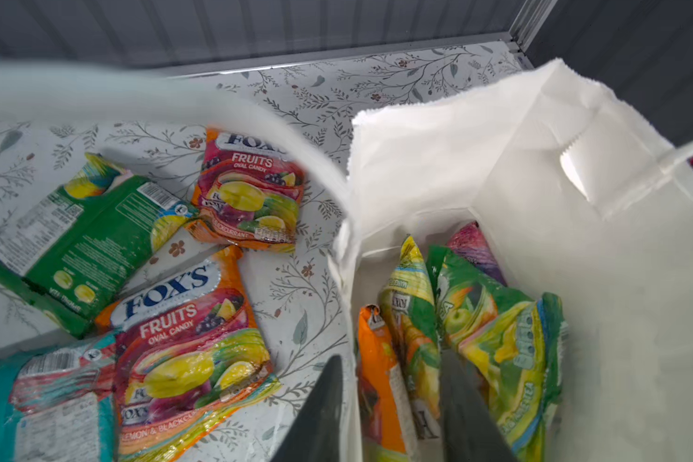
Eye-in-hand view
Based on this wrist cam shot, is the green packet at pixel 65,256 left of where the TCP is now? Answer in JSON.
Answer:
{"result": true}
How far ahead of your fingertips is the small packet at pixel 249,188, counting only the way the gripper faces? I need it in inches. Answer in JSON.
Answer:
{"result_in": 10.0}
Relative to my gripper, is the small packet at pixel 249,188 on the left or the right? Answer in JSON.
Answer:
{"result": "left"}
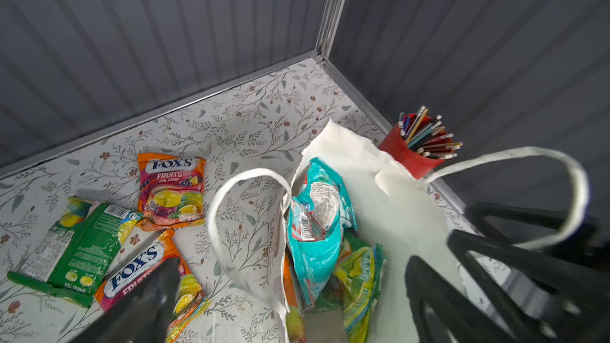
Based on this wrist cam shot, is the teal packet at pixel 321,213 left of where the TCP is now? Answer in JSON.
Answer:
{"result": false}
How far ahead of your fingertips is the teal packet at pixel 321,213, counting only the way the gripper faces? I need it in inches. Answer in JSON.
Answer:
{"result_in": 7.0}
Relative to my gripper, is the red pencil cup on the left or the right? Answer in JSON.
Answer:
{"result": "right"}
